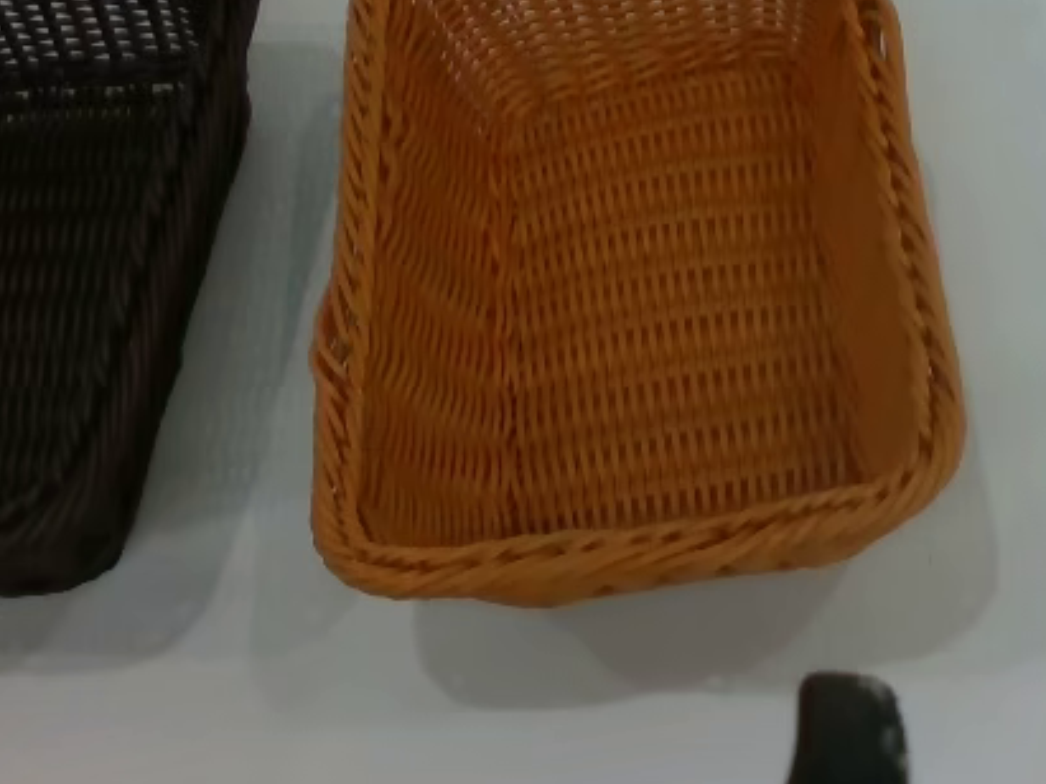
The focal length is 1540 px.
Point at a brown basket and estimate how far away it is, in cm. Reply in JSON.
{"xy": [619, 220], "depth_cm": 60.8}
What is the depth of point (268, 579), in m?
0.558
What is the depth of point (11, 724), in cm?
54.8
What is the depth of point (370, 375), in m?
0.503
